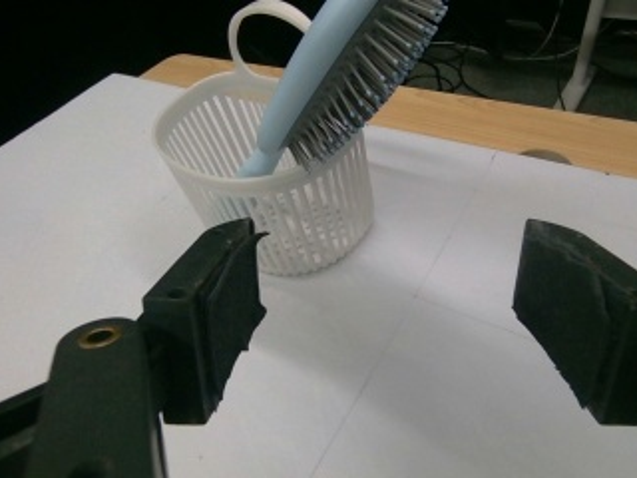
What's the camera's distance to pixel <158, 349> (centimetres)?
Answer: 7.3 centimetres or so.
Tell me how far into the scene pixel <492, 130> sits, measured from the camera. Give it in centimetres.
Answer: 38.2 centimetres or so.
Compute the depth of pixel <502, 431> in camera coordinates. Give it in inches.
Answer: Looks like 7.9 inches.
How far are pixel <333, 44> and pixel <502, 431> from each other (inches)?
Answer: That's roughly 7.5 inches.
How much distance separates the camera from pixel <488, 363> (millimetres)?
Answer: Around 225 millimetres.
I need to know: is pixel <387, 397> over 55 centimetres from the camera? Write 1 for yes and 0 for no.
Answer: 0
